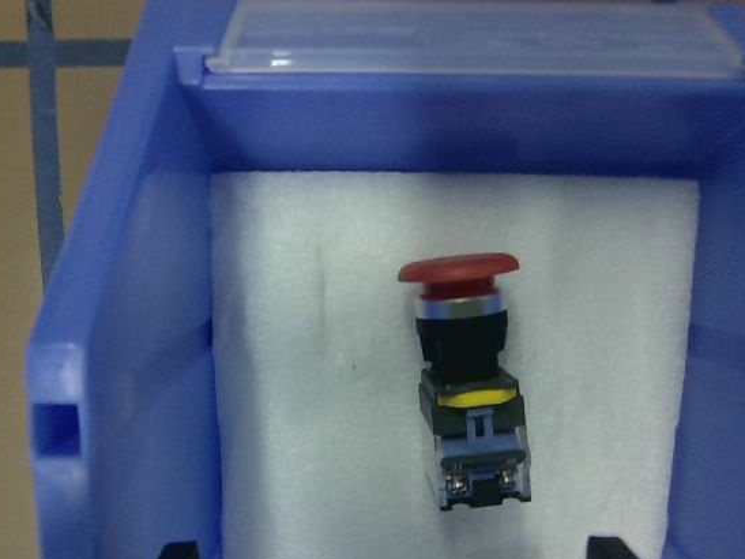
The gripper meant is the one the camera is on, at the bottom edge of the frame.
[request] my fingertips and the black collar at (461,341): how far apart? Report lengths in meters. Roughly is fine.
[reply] 0.07
